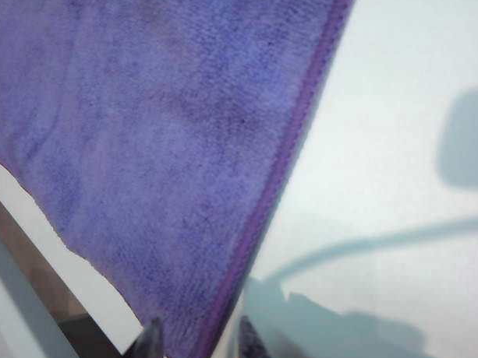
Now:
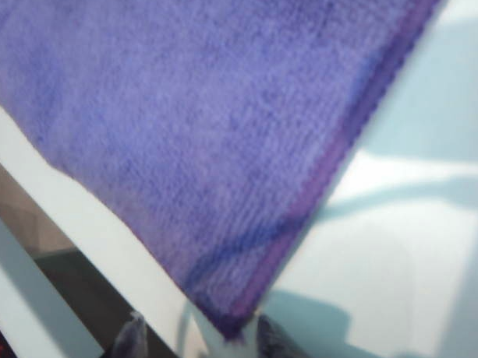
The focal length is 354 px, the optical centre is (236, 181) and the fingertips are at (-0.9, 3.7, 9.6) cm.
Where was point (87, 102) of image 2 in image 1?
[96, 203]
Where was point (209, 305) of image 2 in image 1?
[175, 356]
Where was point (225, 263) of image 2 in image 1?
[181, 323]
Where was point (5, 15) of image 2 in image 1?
[43, 139]
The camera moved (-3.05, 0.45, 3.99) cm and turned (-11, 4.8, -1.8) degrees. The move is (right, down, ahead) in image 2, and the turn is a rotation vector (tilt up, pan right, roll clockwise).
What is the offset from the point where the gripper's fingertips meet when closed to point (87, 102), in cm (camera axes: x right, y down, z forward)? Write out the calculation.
In image 1: (96, 203)
Lens distortion: small
Corrected for the turn = (96, 203) rotated by (11, -4.8, 1.8) degrees = (60, 129)
Parallax in x = 60 − 87 = -27 px
Pixels from centre = 60 − 236 = -176 px
Depth = (focal length × move right − pixels from centre × move ahead) ÷ parallax = (354 × (-3.05) − (-176) × 3.99) ÷ (-27) = (-1079.7 − (-702.24)) ÷ (-27) = -377.46 ÷ (-27) = 14.0 cm
Right of the camera = (x − centre x) × depth ÷ focal length = (87 − 236) × 14.0 ÷ 354 = -5.9 cm
Down from the camera = (y − centre y) × depth ÷ focal length = (102 − 181) × 14.0 ÷ 354 = -3.1 cm
From the fingertips = (right, down, depth) − fingertips = (-5.9, -3.1, 14.0) − (-0.9, 3.7, 9.6) = (-5.0, -6.8, 4.4) cm
Between the fingers? no
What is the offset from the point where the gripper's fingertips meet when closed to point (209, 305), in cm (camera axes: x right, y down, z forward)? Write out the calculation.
In image 1: (175, 356)
Lens distortion: small
Corrected for the turn = (175, 356) rotated by (11, -4.8, 1.8) degrees = (145, 278)
Parallax in x = 145 − 209 = -64 px
Pixels from centre = 145 − 236 = -91 px
Depth = (focal length × move right − pixels from centre × move ahead) ÷ parallax = (354 × (-3.05) − (-91) × 3.99) ÷ (-64) = (-1079.7 − (-363.09)) ÷ (-64) = -716.61 ÷ (-64) = 11.2 cm
Right of the camera = (x − centre x) × depth ÷ focal length = (209 − 236) × 11.2 ÷ 354 = -0.9 cm
Down from the camera = (y − centre y) × depth ÷ focal length = (305 − 181) × 11.2 ÷ 354 = 3.9 cm
From the fingertips = (right, down, depth) − fingertips = (-0.9, 3.9, 11.2) − (-0.9, 3.7, 9.6) = (0.0, 0.2, 1.6) cm
Between the fingers? maybe
